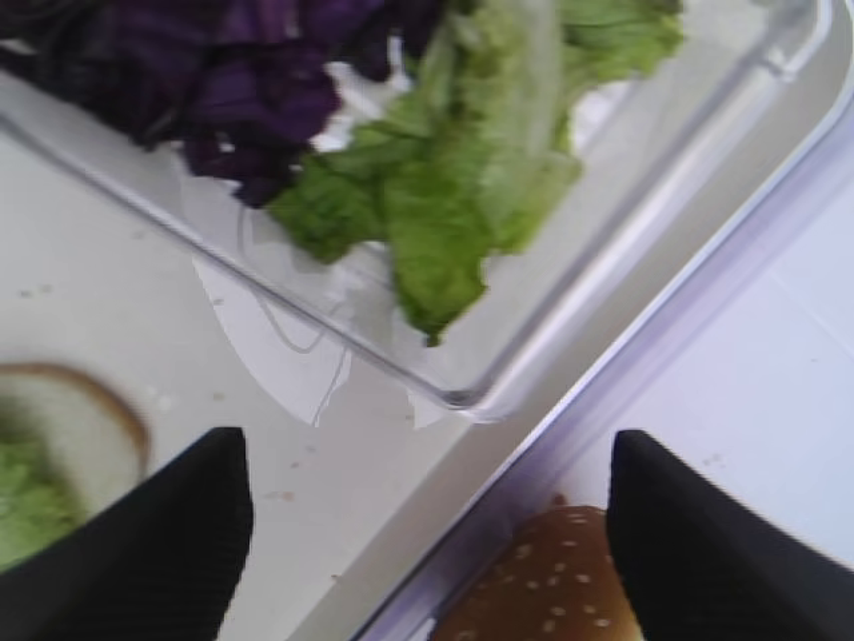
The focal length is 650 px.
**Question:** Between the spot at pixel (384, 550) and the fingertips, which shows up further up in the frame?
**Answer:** the fingertips

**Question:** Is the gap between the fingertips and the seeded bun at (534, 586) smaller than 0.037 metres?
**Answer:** no

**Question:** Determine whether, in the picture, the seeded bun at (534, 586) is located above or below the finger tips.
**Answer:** below

